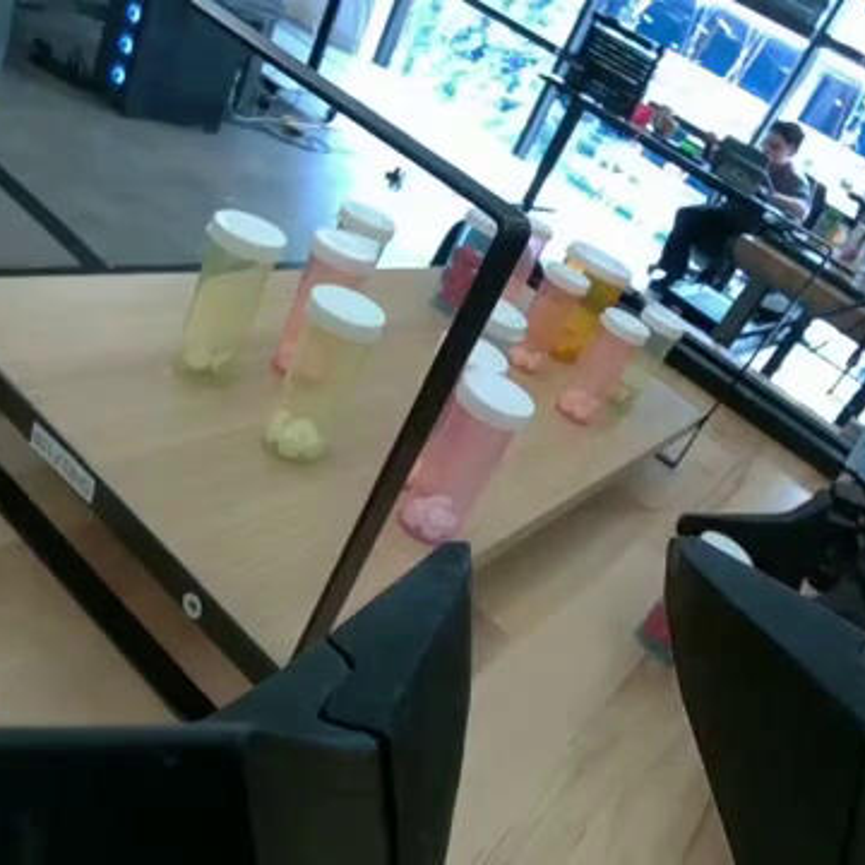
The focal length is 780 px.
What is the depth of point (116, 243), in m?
2.176
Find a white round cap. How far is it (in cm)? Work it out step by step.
Position in the image: (342, 248)
Opposite edges: (314, 244), (374, 259)
Size in pixels = sqrt((374 - 314)^2 + (259 - 244)^2) = 62 px
Physical size ≈ 2.4 cm
Distance = focal length * physical size / size in pixels = 780 * 2.4 / 62 = 30.2 cm
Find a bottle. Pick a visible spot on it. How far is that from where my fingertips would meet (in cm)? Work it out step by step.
Where the fingertips would meet: pixel (570, 576), depth ≈ 11.0 cm
Bottle: pixel (246, 243), depth ≈ 28.1 cm
Ahead = object depth - fingertip depth = 28.1 - 11.0 = 17.1 cm
Right of the fingertips ≈ -10.1 cm
Down from the fingertips ≈ -9.0 cm
Distance = sqrt(ahead^2 + right^2 + down^2) = sqrt(17.1^2 + (-10.1)^2 + (-9.0)^2) = 21.8 cm
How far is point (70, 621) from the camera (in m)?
0.246
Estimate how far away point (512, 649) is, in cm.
32.7
